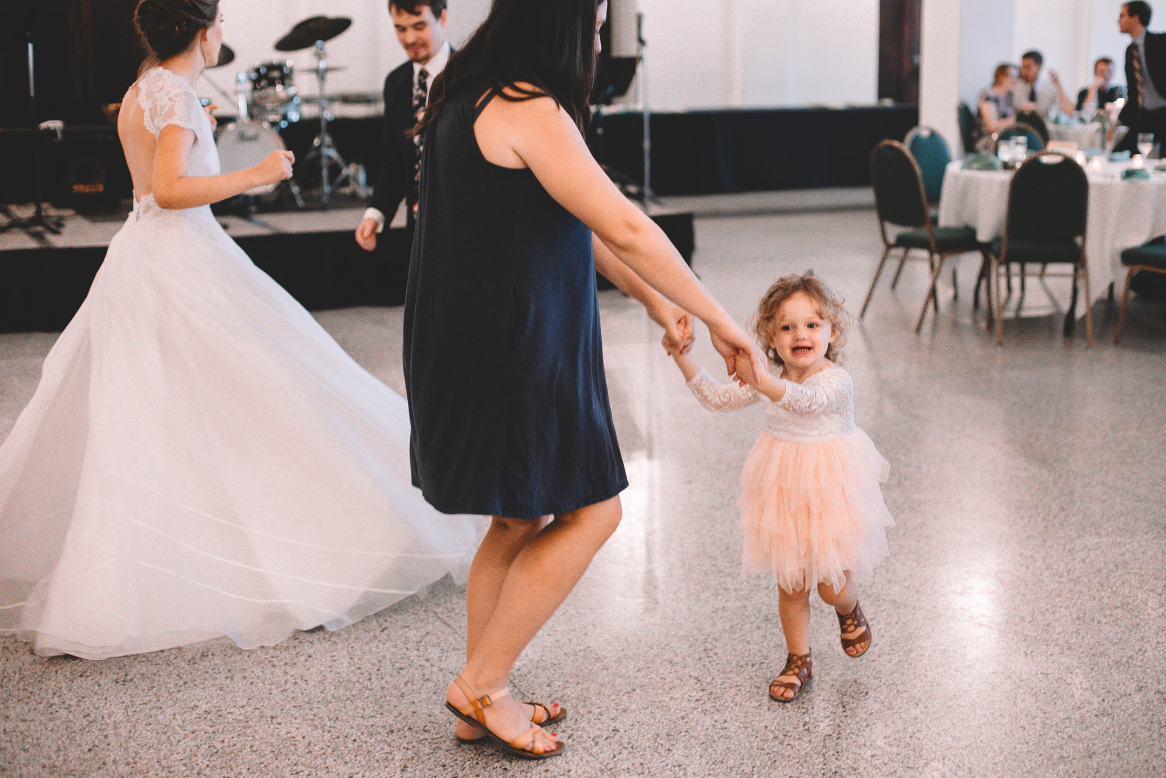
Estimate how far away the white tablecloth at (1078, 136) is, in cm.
700.0
